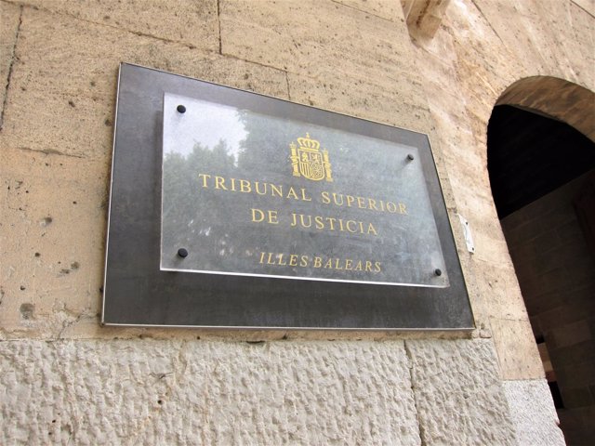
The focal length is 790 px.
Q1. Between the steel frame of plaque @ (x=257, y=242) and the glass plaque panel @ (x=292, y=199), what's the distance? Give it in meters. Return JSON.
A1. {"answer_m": 0.13}

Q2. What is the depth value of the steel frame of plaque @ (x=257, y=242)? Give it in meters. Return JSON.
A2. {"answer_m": 1.48}

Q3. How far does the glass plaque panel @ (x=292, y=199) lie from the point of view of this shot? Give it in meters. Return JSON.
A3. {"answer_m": 1.57}

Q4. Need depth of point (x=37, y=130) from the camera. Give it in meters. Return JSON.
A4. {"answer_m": 1.41}

